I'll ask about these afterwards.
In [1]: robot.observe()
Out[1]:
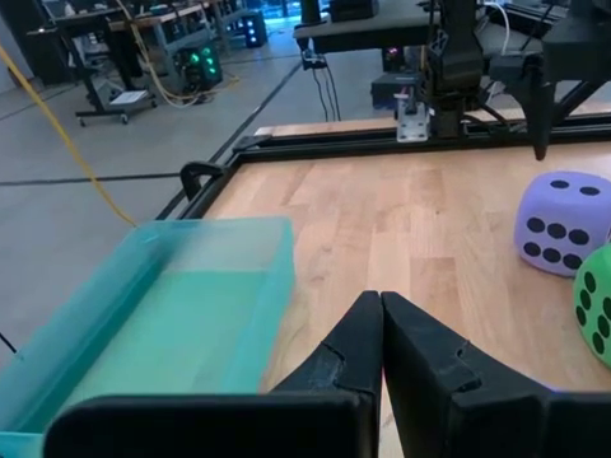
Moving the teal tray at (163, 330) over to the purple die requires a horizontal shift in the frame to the right.
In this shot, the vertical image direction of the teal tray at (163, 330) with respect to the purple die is down.
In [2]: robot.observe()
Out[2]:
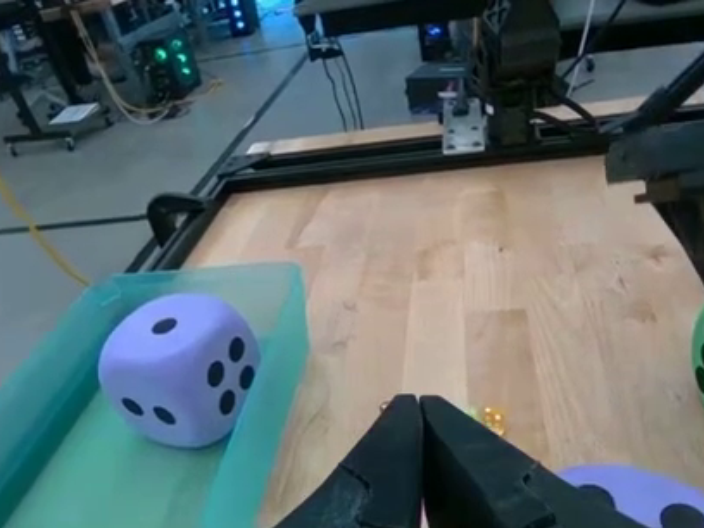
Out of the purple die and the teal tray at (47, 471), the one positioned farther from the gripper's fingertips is the teal tray.
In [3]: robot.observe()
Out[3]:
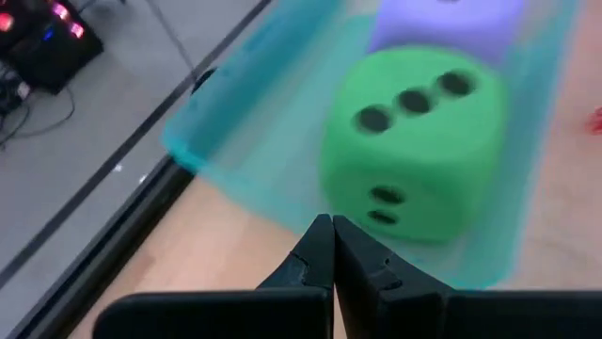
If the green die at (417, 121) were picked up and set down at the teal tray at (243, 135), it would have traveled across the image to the left.
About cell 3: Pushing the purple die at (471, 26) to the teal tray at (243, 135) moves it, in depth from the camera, farther
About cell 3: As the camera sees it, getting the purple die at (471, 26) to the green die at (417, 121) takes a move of 4.4 centimetres to the left, 5.9 centimetres down and 3.4 centimetres back.
